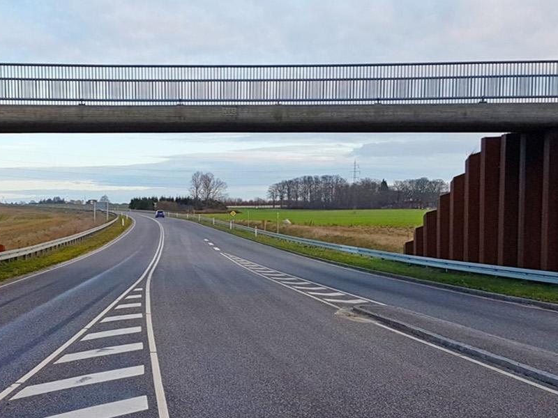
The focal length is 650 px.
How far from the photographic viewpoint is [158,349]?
9.49 metres

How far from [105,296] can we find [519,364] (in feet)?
36.1

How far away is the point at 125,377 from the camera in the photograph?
7633 millimetres

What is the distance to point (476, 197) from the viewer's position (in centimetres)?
2439

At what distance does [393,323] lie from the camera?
12429mm

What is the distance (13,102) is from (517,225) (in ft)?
55.0

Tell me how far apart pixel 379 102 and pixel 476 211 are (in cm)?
641

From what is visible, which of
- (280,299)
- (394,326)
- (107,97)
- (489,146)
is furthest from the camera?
(489,146)

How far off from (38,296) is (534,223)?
15.3 m

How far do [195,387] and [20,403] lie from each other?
6.11ft

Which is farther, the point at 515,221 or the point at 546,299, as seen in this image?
the point at 515,221

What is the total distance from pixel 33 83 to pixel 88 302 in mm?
8389

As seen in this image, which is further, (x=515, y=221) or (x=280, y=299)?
(x=515, y=221)

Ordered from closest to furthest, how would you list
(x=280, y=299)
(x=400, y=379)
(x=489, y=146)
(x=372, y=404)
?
1. (x=372, y=404)
2. (x=400, y=379)
3. (x=280, y=299)
4. (x=489, y=146)

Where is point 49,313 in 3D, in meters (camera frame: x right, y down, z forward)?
(-4.76, 2.18, 13.16)

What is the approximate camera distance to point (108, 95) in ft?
65.0

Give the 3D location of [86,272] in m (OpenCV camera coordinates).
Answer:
(-7.60, 2.49, 25.16)

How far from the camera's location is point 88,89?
784 inches

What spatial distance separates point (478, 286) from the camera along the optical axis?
1998 cm

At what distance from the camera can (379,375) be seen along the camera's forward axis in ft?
26.4

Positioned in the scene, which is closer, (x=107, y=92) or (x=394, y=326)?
(x=394, y=326)

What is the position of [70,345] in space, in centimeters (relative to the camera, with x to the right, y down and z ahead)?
(-314, 207, 960)

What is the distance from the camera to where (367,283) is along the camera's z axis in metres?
21.5
